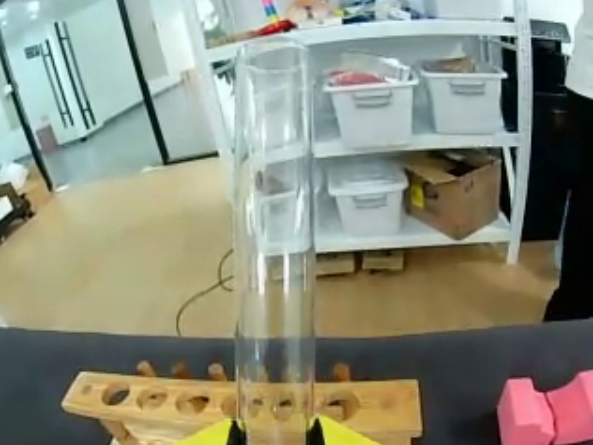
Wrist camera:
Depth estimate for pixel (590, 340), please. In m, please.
0.29 meters
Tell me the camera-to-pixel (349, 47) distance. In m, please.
1.64 meters
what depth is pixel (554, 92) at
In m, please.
1.35 meters
